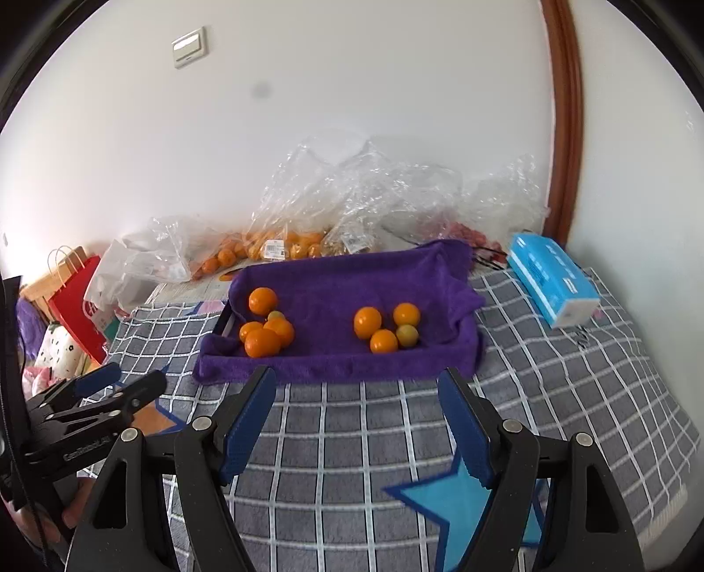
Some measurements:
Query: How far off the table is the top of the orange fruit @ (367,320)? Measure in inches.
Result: 1.8
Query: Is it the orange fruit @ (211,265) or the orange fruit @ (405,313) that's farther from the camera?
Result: orange fruit @ (211,265)
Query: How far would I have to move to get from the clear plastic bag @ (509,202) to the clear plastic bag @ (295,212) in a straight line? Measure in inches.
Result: 16.2
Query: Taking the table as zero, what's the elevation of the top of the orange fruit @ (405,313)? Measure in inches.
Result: 1.5
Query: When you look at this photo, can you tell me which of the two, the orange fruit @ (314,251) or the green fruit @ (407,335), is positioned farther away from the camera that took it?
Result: orange fruit
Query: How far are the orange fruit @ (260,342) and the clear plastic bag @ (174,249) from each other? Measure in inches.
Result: 10.8
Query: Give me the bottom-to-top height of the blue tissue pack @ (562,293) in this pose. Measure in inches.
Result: 3.3
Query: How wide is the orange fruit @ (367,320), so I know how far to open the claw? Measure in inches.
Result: 1.3
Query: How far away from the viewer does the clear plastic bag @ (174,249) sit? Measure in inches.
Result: 15.3
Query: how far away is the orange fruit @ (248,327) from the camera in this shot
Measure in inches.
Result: 13.1
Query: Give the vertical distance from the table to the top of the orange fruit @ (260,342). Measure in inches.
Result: 2.3
